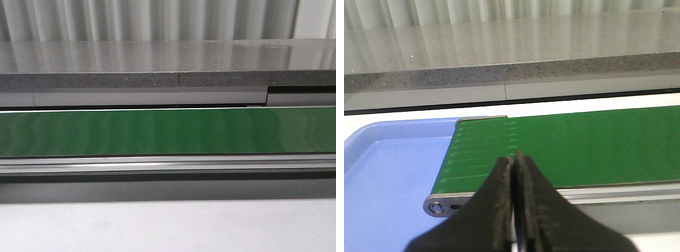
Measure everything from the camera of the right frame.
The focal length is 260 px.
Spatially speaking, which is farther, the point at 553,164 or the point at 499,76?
the point at 499,76

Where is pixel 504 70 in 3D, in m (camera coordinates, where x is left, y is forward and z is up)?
(0.016, 0.540, 0.092)

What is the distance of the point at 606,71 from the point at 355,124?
0.54 metres

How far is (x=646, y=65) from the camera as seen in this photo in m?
0.53

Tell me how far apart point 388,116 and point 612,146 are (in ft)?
1.53

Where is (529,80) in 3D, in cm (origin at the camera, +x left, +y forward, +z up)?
(-3.6, 55.4, 7.3)

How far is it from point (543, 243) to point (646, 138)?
295 mm

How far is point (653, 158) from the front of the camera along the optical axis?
28.0 cm

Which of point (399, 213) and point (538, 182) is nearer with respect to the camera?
point (538, 182)

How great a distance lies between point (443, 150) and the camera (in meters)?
0.44

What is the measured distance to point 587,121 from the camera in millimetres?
358

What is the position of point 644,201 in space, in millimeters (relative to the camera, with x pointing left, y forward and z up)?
(-129, 254, -85)

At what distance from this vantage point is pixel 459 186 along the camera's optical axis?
0.27 meters

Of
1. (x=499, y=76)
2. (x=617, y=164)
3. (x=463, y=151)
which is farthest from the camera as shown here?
(x=499, y=76)

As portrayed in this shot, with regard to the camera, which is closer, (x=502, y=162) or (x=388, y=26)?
(x=502, y=162)

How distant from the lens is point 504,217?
0.233 feet

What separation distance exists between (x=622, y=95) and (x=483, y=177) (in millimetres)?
418

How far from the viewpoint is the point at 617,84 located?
56.7 cm

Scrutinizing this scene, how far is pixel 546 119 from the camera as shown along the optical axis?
1.232ft

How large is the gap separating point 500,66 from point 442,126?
6.79 inches

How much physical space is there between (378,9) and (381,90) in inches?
23.55

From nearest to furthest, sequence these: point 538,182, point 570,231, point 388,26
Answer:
point 570,231
point 538,182
point 388,26

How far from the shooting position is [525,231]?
0.08 m
